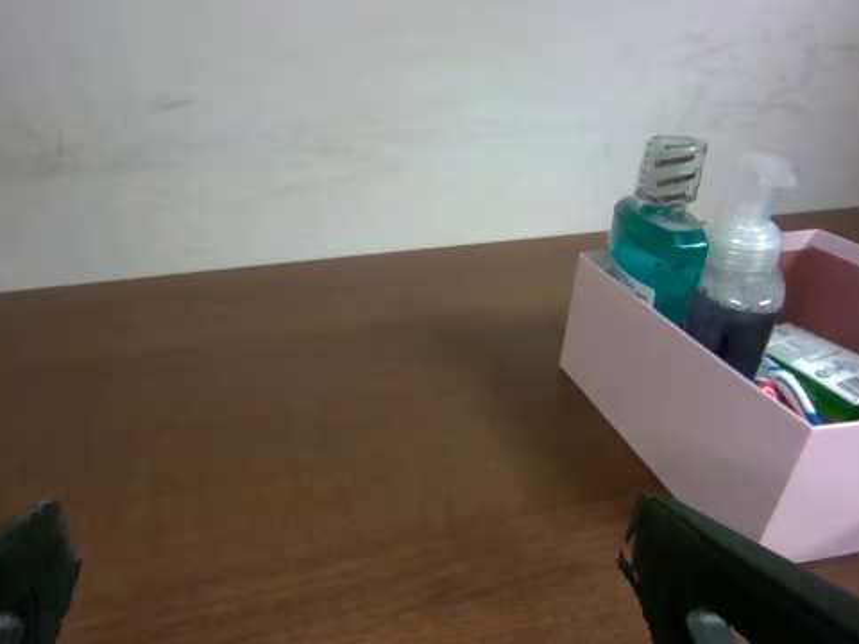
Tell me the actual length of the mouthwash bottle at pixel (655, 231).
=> around 9.8 centimetres
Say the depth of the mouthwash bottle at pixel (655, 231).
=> around 33.2 centimetres
